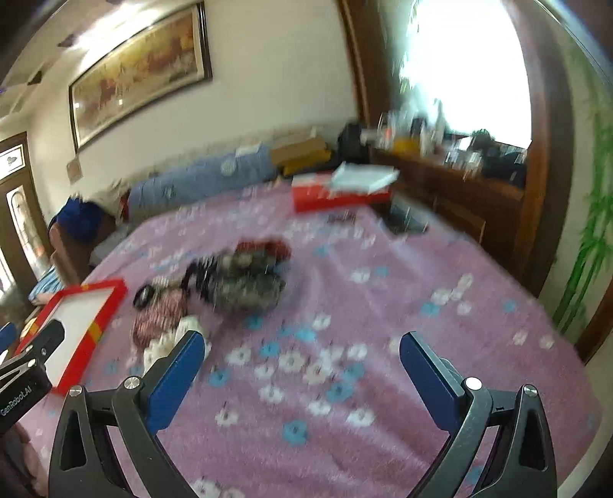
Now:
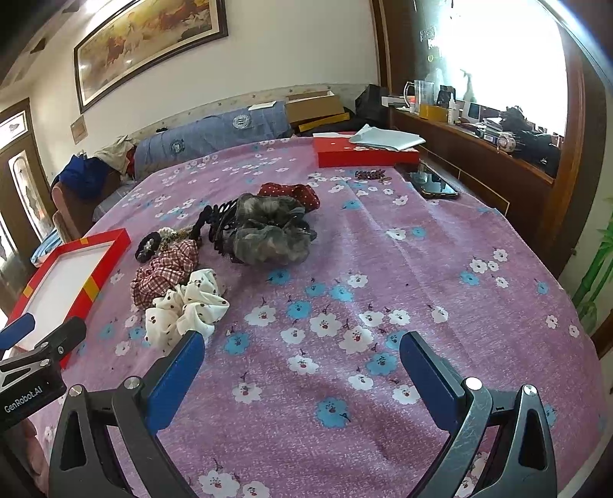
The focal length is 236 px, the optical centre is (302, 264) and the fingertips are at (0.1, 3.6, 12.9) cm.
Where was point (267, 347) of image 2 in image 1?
[243, 381]
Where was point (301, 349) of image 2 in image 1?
[271, 382]
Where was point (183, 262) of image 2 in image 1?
[174, 310]
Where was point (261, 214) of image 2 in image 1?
[237, 268]
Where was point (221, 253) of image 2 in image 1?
[205, 303]
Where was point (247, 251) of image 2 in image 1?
[224, 302]
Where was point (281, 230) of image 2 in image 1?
[254, 281]
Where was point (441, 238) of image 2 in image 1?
[404, 274]
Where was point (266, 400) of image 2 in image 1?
[241, 423]
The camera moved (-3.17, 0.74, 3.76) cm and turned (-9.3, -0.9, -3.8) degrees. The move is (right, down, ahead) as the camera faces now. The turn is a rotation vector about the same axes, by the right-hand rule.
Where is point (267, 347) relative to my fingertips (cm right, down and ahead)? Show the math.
In image 1: (243, 381)
Lens distortion: too large to triangulate
Estimated depth ≈ 17.7 cm
Right of the camera ≈ -2.7 cm
Down from the camera ≈ 6.5 cm
Offset = (right, down, depth) - fingertips = (-2.7, 6.5, 17.7) - (0.1, 3.6, 12.9) = (-2.8, 2.9, 4.8) cm
Between the fingers? no
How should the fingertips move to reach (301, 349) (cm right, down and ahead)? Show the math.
In image 1: (271, 382)
Lens distortion: too large to triangulate
Estimated depth ≈ 17.6 cm
Right of the camera ≈ -0.1 cm
Down from the camera ≈ 6.7 cm
Offset = (right, down, depth) - fingertips = (-0.1, 6.7, 17.6) - (0.1, 3.6, 12.9) = (-0.2, 3.1, 4.7) cm
Between the fingers? no
